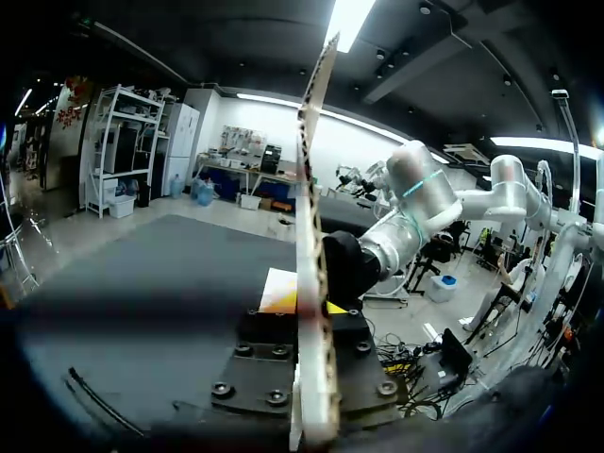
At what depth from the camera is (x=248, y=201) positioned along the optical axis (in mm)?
3921

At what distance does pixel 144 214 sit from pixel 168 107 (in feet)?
7.440

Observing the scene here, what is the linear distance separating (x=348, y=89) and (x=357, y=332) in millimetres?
5179

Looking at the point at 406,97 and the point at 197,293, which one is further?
the point at 406,97

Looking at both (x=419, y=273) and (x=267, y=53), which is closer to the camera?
(x=419, y=273)

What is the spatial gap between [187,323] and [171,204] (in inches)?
141.05

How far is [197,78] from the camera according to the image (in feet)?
11.521

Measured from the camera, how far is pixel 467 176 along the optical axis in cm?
474.8

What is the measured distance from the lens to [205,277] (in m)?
0.381

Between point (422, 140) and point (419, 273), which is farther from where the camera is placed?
point (422, 140)

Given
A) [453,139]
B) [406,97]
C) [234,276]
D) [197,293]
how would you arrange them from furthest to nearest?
[453,139]
[406,97]
[234,276]
[197,293]

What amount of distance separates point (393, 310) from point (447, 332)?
103.2 centimetres

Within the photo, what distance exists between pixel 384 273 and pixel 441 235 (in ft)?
6.539

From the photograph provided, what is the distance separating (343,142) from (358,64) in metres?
2.152

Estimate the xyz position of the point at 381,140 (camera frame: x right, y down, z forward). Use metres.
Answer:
(2.109, -2.202, 4.790)

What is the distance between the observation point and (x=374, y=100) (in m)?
3.639

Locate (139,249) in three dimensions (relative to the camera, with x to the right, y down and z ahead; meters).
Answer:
(-0.423, 0.073, 0.379)

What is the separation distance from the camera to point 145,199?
252.8cm

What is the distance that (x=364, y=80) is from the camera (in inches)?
131.02

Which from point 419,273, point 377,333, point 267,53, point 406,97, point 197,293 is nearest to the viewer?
point 197,293

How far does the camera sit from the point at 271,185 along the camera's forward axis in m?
4.418

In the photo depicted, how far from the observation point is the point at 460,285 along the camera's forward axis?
8.387ft

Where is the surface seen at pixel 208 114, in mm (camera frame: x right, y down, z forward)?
(-2317, -2588, 3928)
